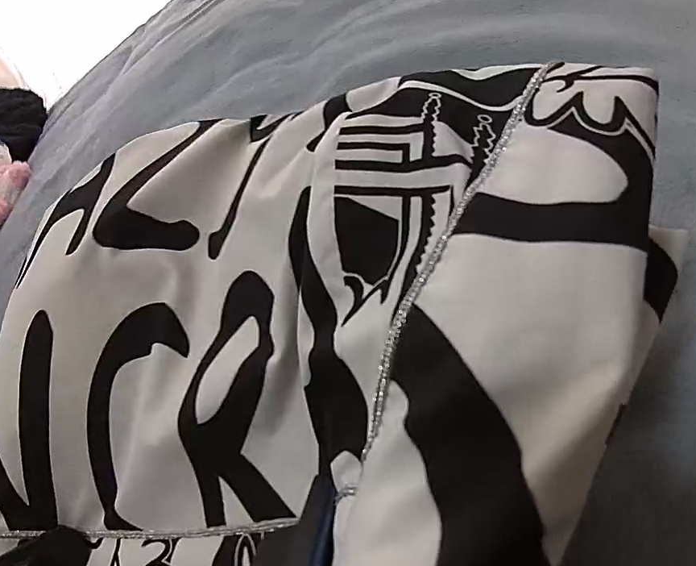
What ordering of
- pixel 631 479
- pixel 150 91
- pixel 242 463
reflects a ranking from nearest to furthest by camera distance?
pixel 631 479, pixel 242 463, pixel 150 91

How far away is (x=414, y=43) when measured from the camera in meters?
0.28

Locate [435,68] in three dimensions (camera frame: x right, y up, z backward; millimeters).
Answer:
(45, 121, -254)

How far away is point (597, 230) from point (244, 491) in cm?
13.7

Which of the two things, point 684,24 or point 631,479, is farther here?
point 684,24

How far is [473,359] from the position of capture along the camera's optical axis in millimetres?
77

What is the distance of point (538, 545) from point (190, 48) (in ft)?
2.08

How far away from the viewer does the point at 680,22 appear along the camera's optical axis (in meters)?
0.18

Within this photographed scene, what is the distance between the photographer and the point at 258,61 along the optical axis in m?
0.41

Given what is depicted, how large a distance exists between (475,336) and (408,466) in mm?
24

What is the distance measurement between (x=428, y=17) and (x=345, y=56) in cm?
6.2

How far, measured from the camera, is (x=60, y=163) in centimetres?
70.5

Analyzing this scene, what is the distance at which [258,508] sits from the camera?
15.1 cm

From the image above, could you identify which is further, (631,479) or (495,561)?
(631,479)

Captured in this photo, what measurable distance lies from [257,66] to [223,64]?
0.07m

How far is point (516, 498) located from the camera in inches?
2.55

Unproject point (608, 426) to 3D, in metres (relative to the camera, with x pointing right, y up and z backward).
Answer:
(0.041, -0.022, -0.068)

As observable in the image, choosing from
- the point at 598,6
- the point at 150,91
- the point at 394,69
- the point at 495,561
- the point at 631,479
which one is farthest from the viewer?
the point at 150,91

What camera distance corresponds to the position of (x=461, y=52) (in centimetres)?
25.3

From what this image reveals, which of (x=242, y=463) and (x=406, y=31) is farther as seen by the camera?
(x=406, y=31)

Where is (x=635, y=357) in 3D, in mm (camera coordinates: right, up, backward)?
(47, -11, -70)

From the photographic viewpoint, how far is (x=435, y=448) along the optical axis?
0.07 metres

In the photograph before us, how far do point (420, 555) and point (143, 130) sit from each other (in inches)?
20.87
